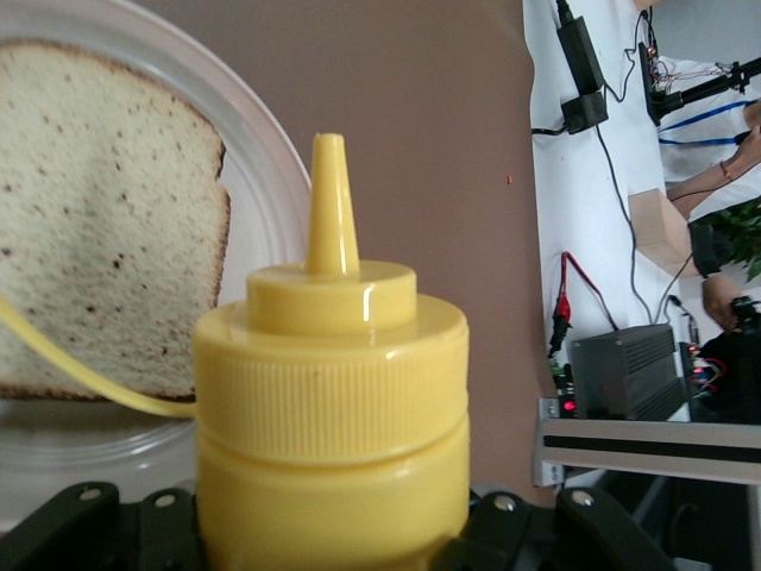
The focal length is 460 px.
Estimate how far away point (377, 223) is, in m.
0.313
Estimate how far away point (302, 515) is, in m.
0.075
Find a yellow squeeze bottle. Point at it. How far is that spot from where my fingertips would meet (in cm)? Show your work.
Where the fingertips would meet: pixel (353, 455), depth: about 16.4 cm
Yellow squeeze bottle: pixel (331, 391), depth: about 7.5 cm
Ahead = object depth - fingertip depth = 7.5 - 16.4 = -8.9 cm
Right of the fingertips: about 0.2 cm
Down from the fingertips: about -4.3 cm
Total distance = sqrt(ahead^2 + right^2 + down^2) = sqrt((-8.9)^2 + 0.2^2 + (-4.3)^2) = 9.9 cm
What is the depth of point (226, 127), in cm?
22.1
